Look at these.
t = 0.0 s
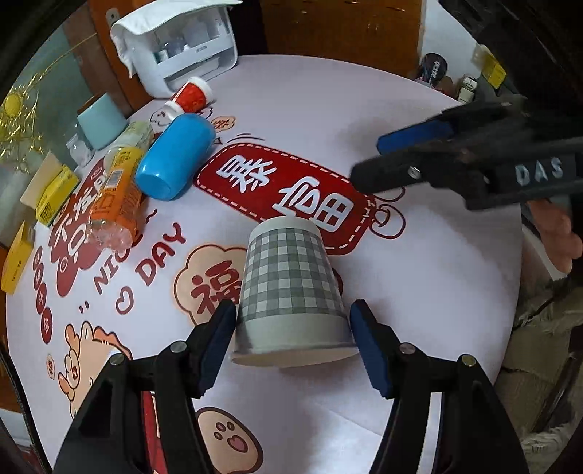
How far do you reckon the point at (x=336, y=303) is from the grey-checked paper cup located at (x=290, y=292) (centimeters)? 2.5
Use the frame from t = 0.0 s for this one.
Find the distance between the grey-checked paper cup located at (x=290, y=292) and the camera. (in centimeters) 10.7
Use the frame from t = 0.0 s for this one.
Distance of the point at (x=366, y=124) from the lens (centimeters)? 27.4
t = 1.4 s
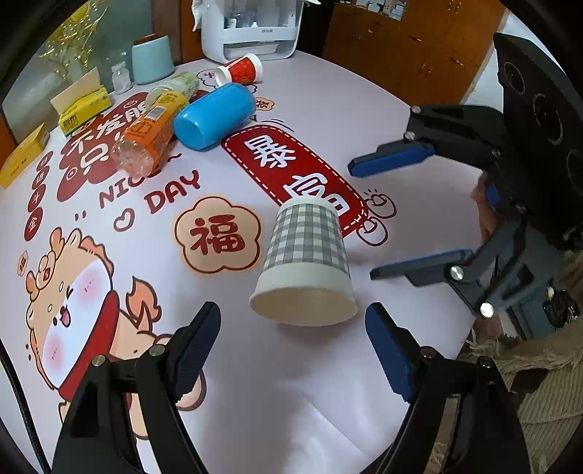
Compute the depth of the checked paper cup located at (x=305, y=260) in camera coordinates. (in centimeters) 12.8
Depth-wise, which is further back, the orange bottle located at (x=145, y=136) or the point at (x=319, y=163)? point at (x=319, y=163)
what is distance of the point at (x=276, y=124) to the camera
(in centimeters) 30.2
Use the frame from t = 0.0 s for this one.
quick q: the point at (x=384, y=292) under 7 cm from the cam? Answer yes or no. no
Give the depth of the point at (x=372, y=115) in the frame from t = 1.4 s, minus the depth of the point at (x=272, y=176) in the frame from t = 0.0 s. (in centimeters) 14.5
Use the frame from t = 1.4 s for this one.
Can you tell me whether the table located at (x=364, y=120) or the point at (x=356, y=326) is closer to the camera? point at (x=356, y=326)
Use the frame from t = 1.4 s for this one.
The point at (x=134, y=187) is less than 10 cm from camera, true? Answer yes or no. no
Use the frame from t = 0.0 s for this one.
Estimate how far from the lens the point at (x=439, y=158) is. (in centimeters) 6.9
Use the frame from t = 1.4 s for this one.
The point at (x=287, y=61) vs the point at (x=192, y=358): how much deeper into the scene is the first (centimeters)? 41.0
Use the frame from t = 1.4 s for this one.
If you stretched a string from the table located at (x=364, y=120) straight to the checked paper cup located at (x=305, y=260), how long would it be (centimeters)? 36.2
